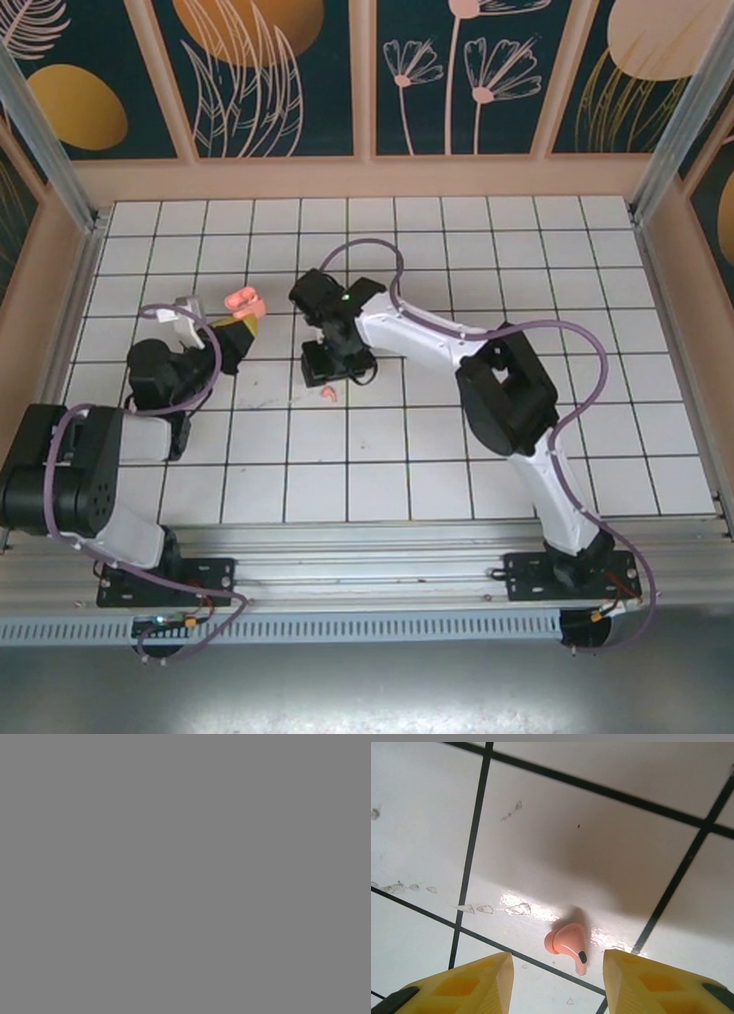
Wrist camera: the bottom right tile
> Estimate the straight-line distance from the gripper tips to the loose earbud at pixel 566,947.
Around 0.5 in, I'd say.
